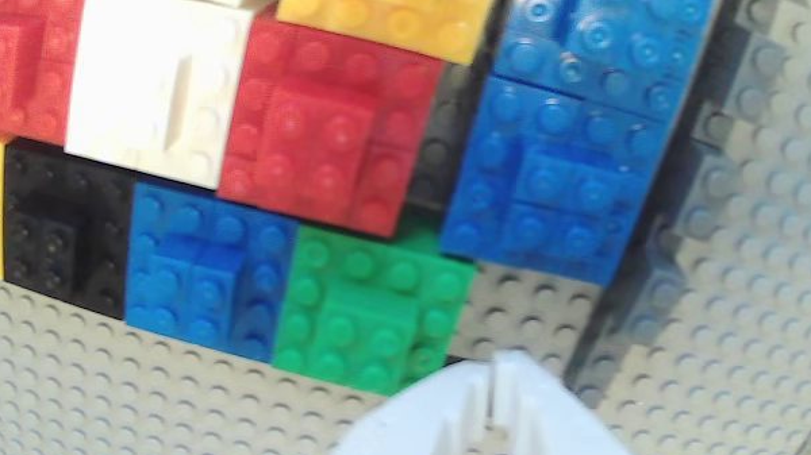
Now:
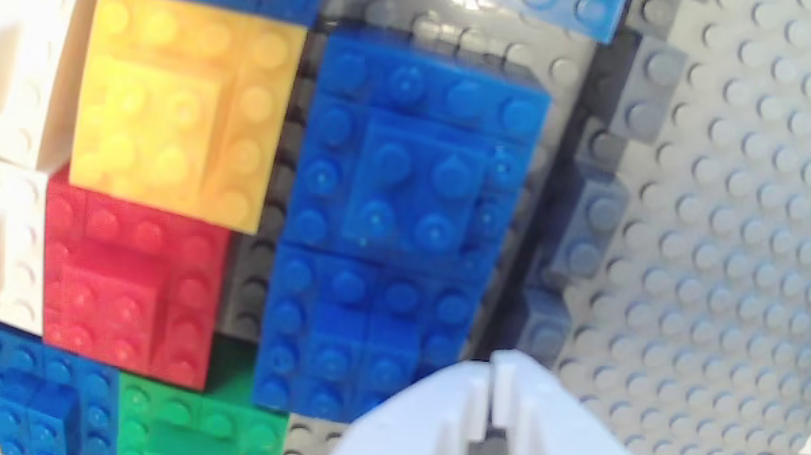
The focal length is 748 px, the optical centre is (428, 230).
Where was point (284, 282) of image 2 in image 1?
[492, 113]
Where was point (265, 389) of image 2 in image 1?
[457, 233]
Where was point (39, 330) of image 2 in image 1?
[214, 182]
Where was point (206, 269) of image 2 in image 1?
[415, 103]
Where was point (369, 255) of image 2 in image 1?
[571, 90]
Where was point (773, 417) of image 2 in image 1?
out of view
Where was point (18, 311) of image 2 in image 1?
[193, 162]
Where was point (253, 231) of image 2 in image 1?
[467, 62]
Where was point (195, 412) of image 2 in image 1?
[378, 264]
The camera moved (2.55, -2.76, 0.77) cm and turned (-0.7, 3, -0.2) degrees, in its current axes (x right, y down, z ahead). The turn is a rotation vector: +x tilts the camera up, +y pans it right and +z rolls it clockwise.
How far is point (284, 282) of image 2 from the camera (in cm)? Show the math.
Same point in image 1: (492, 113)
Lens distortion: small
Corrected for the turn = (492, 113) rotated by (0.7, -3, 0.2) degrees = (453, 104)
Shift in y = 104 − 282 = -178 px
Pixels from centre = 104 − 230 = -126 px
Depth = (focal length × move down − pixels from centre × move ahead) ÷ shift = (748 × (-2.76) − (-126) × 0.77) ÷ (-178) = (-2064.48 − (-97.02)) ÷ (-178) = -1967.46 ÷ (-178) = 11.1 cm
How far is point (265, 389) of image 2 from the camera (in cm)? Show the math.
Same point in image 1: (457, 233)
Lens distortion: too large to triangulate
Depth by eye ≈ 11.6 cm
